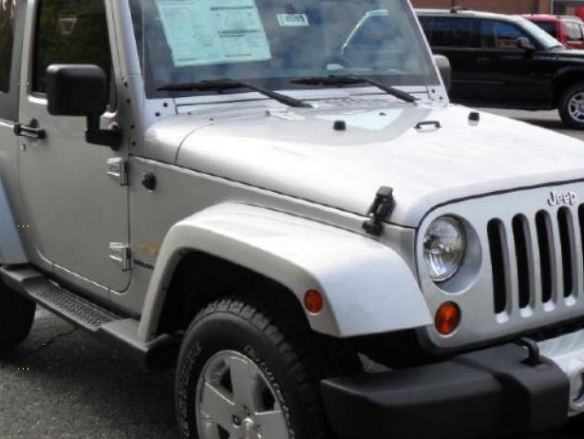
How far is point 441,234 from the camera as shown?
2994mm

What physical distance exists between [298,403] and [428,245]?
0.59 metres

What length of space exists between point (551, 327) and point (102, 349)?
2.93m

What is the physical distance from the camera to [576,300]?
3.26 metres

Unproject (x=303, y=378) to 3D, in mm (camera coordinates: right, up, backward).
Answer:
(33, -457, -2924)

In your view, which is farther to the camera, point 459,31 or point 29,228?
point 459,31

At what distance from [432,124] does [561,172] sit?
724 mm

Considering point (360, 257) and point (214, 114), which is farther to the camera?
point (214, 114)

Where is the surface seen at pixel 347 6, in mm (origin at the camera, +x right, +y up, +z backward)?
(242, 934, -4514)

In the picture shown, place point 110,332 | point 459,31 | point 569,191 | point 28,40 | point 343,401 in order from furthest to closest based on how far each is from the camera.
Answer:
point 459,31 → point 28,40 → point 110,332 → point 569,191 → point 343,401

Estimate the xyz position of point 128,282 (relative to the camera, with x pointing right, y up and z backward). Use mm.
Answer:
(-645, -250, -4044)

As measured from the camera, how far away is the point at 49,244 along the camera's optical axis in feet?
15.1

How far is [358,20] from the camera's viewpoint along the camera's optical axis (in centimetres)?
453

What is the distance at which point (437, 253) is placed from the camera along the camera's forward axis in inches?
118

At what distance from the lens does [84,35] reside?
168 inches

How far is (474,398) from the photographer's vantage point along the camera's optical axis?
276 centimetres

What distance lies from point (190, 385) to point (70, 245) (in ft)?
4.16

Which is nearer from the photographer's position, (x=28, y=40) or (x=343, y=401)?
(x=343, y=401)

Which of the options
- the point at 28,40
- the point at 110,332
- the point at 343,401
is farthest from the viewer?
the point at 28,40

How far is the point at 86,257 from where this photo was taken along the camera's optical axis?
4314mm

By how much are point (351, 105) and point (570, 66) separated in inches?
506

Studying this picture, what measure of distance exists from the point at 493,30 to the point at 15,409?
13.7 metres

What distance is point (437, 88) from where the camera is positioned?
15.4 ft
